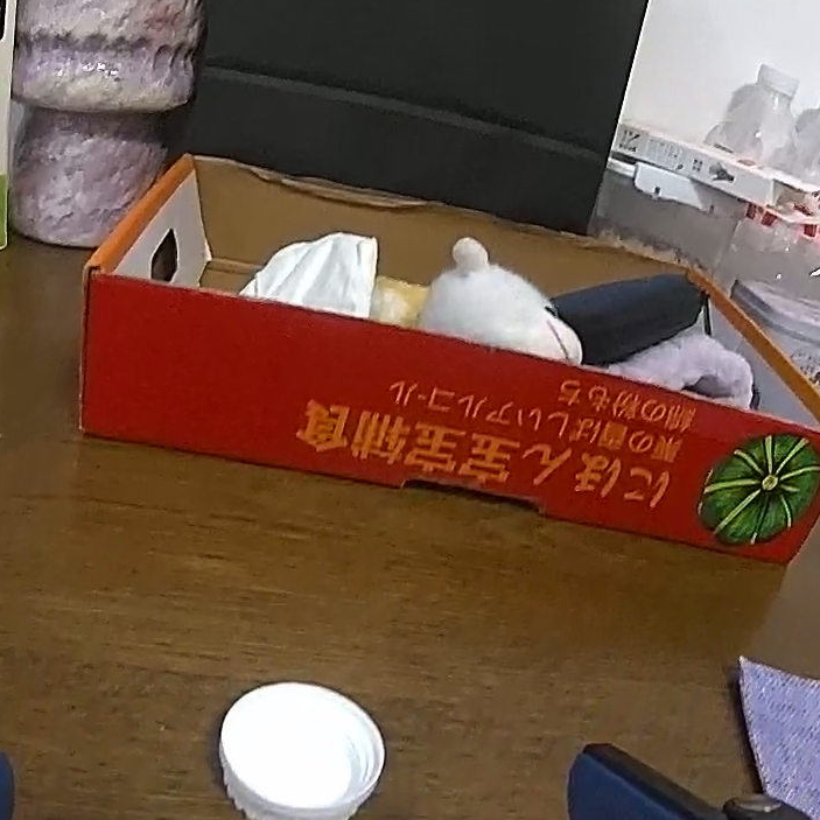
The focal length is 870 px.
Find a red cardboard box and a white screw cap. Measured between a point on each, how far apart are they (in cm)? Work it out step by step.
Red cardboard box: at (449, 449), depth ≈ 33.3 cm
White screw cap: at (303, 758), depth ≈ 21.0 cm
Gap in the image plane ≈ 10.6 cm
Depth gap = 33.3 − 21.0 = 12.3 cm
Distance = √(gap in the image plane² + depth gap²) = √(10.6² + 12.3²) = 16.2 cm
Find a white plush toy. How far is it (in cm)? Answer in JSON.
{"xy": [502, 309], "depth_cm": 30.5}
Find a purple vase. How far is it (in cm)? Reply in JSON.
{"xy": [109, 53], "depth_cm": 44.3}
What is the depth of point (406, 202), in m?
0.49
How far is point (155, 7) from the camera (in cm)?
43.5
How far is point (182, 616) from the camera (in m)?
0.27
